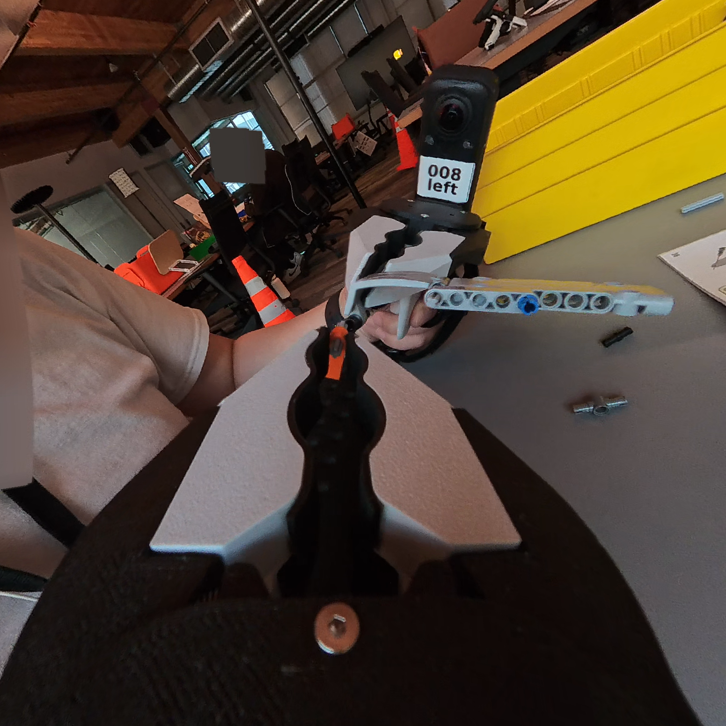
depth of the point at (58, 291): 30cm
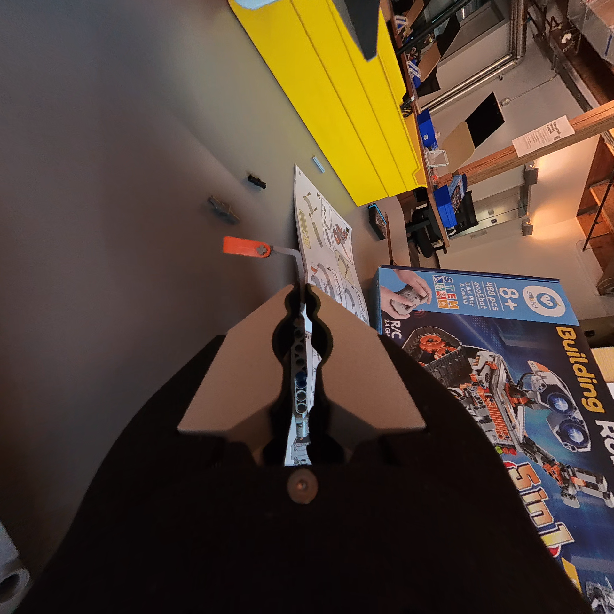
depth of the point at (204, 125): 18cm
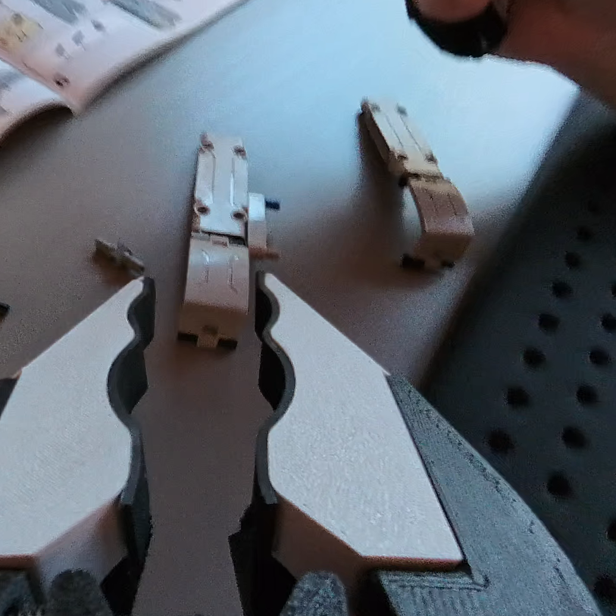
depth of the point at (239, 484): 17cm
